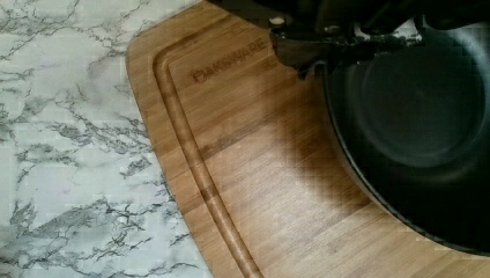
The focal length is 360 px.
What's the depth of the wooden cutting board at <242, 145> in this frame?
215 millimetres
